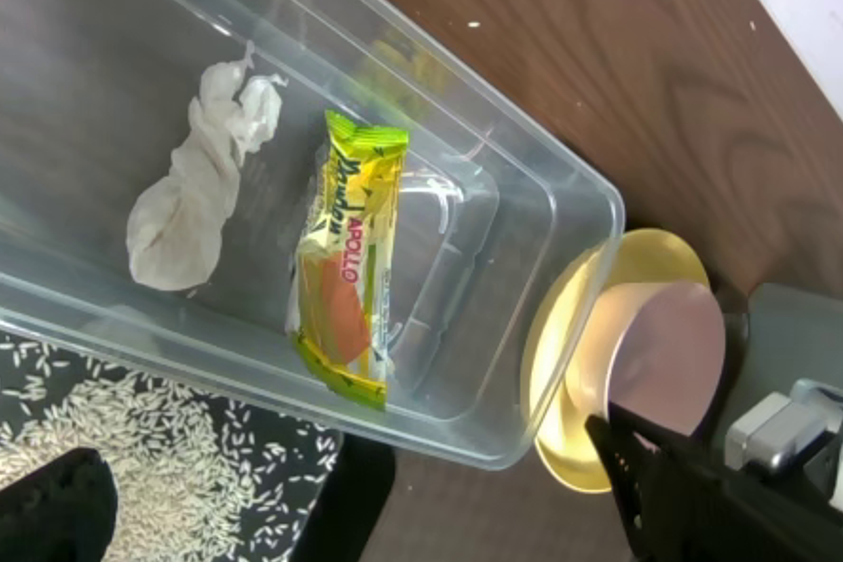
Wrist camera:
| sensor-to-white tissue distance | 24.7 cm |
